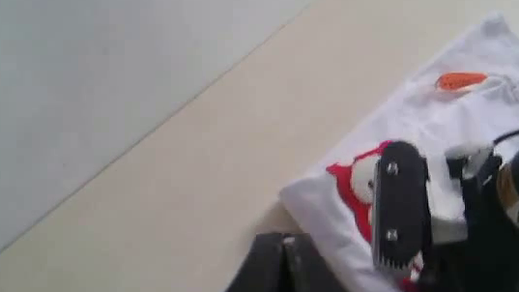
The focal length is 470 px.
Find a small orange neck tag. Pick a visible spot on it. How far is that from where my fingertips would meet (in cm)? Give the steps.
Where the fingertips would meet: at (284, 268), depth ≈ 12.0 cm
Small orange neck tag: at (461, 81), depth ≈ 52.5 cm
Ahead = object depth − fingertip depth = 52.5 − 12.0 = 40.5 cm
Right of the fingertips ≈ 20.0 cm
Down from the fingertips ≈ -9.8 cm
Straight-line distance = √(ahead² + right² + down²) = √(40.5² + 20.0² + (-9.8)²) = 46.2 cm
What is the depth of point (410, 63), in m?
0.56
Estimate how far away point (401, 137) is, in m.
0.50
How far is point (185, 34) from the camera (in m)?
0.49
